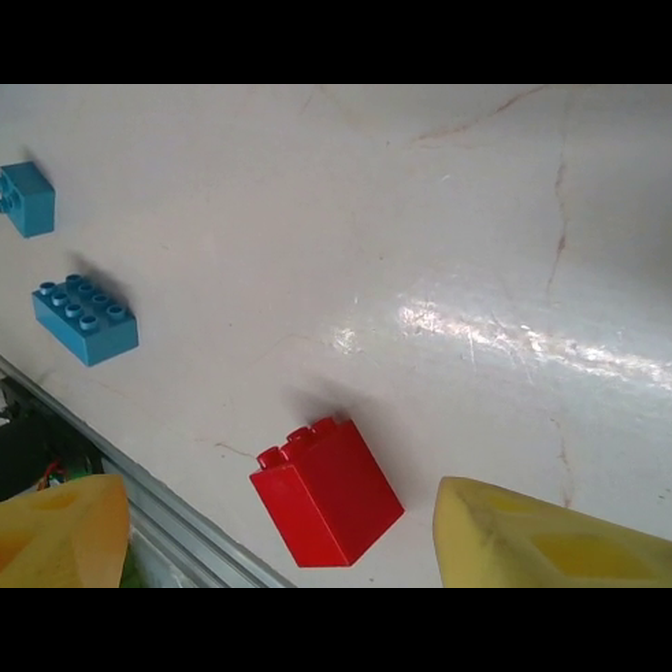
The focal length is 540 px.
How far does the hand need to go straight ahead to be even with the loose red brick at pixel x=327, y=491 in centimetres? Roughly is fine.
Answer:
6 cm.
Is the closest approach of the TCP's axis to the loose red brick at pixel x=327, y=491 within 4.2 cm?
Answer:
No.
